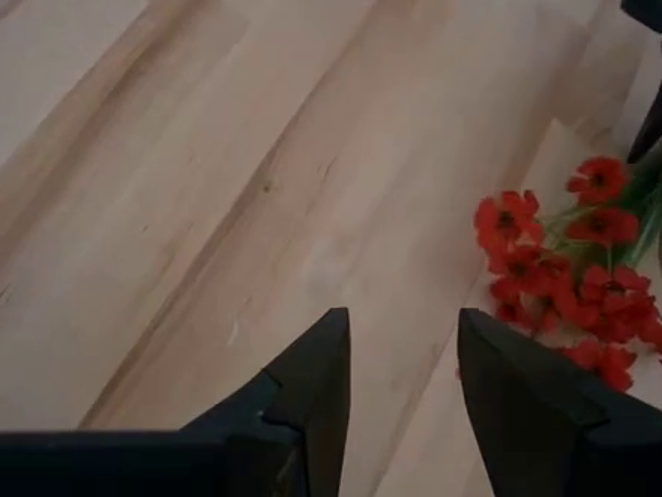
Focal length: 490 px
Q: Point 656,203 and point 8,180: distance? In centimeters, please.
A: about 39.1 cm
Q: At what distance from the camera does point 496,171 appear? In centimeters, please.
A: about 30.2 cm
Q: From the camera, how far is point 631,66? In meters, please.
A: about 0.354 m
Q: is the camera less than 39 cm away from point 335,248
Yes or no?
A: yes
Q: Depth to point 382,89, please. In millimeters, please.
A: about 289 mm
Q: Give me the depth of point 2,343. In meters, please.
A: about 0.216 m
